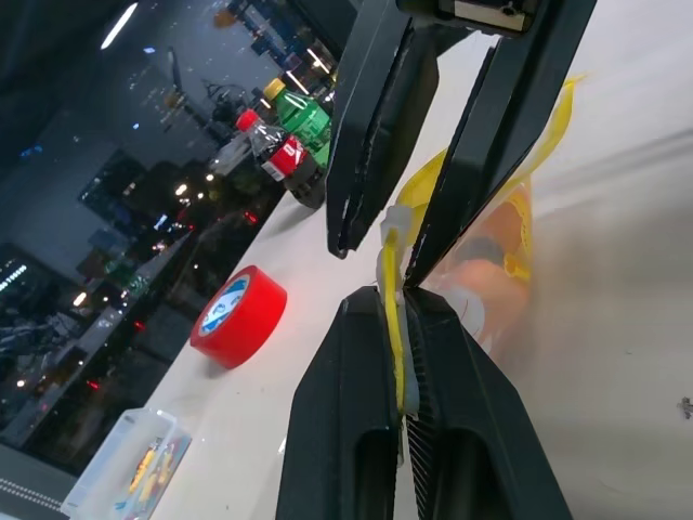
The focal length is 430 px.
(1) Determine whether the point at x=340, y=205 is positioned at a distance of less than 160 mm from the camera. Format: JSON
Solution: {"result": true}
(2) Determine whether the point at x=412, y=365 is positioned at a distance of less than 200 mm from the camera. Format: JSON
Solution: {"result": true}
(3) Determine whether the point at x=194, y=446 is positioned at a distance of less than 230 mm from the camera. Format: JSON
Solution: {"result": false}
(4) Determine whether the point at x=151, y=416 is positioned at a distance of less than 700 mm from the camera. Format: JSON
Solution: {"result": true}
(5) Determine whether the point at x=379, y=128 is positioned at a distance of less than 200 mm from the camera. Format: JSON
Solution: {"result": true}
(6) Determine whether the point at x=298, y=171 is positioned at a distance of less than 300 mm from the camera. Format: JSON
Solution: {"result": false}
